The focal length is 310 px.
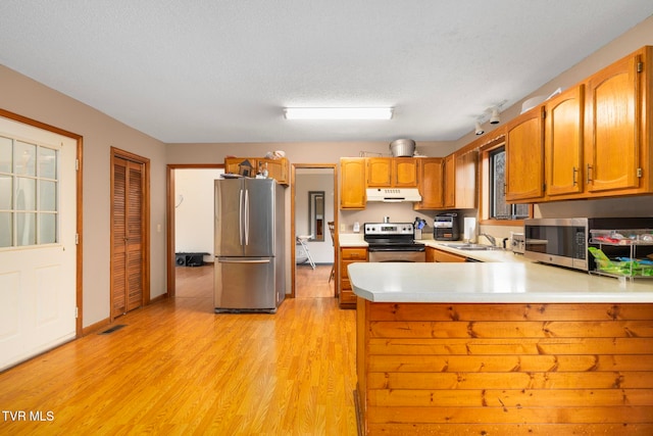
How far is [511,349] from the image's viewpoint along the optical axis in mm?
1426

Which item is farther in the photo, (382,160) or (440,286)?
(382,160)

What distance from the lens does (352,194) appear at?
4.46 meters

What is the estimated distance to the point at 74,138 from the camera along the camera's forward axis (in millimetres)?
3094

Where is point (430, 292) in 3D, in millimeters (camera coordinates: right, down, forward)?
(446, 321, 1323)

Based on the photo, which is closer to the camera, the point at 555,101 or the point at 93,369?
the point at 555,101

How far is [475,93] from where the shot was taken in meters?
2.94

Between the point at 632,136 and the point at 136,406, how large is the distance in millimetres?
3185

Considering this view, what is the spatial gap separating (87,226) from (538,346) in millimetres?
3971

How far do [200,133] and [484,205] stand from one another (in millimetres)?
3911

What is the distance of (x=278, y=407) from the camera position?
6.45 feet

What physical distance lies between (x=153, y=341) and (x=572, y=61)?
173 inches

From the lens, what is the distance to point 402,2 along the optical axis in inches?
67.8

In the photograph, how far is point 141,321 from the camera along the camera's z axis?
12.0 ft

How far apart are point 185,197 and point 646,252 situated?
809 cm

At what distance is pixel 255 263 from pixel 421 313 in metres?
2.79

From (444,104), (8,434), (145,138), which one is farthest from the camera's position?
(145,138)

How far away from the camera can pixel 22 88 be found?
2.53 m

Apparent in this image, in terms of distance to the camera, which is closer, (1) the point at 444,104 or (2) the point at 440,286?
(2) the point at 440,286

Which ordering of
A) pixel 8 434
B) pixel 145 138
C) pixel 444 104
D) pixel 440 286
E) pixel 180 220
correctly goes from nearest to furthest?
pixel 440 286 < pixel 8 434 < pixel 444 104 < pixel 145 138 < pixel 180 220

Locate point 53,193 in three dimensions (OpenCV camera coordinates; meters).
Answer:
(-2.57, -0.23, 2.89)

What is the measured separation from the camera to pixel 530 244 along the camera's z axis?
237 cm

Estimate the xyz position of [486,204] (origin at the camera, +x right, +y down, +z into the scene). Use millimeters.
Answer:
(2024, -168, 3896)
